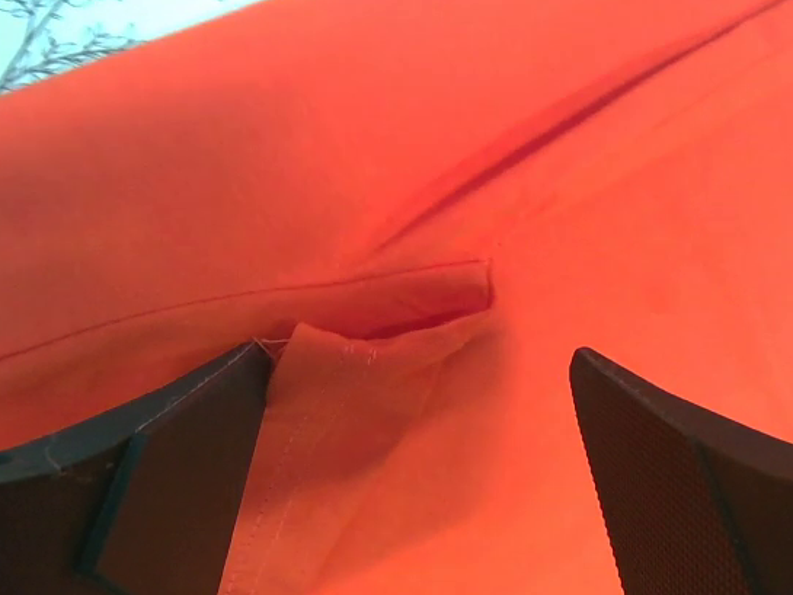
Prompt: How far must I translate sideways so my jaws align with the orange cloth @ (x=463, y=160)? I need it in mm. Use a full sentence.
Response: Lining my fingers up with the orange cloth @ (x=463, y=160) takes a sideways move of 13 millimetres right.

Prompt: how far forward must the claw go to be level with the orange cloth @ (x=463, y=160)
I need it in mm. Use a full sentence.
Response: In the pointing direction, the distance still to close between the jaws and the orange cloth @ (x=463, y=160) is 48 millimetres.

